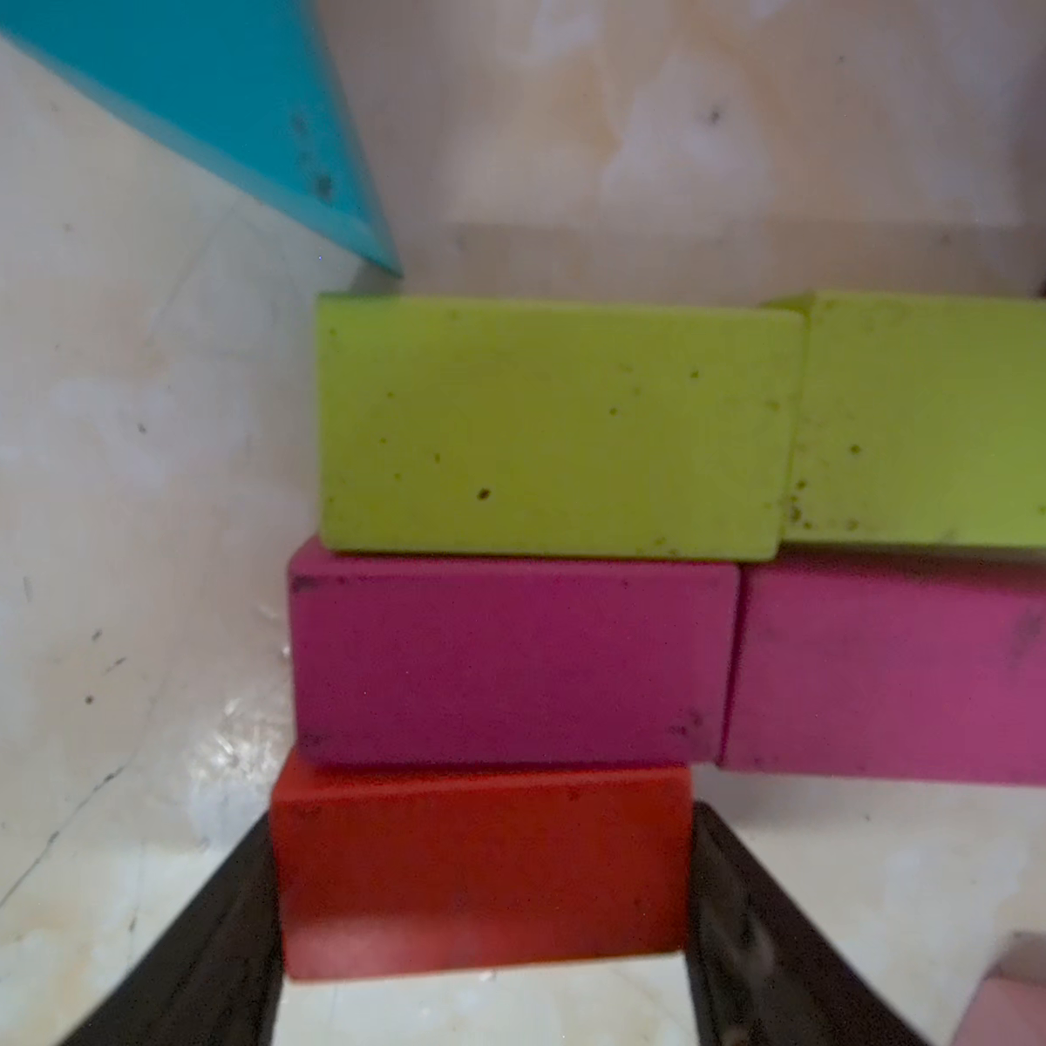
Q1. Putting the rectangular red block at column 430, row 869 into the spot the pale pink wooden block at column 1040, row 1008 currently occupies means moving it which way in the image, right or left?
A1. right

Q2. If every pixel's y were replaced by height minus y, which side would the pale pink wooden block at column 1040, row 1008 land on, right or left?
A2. right

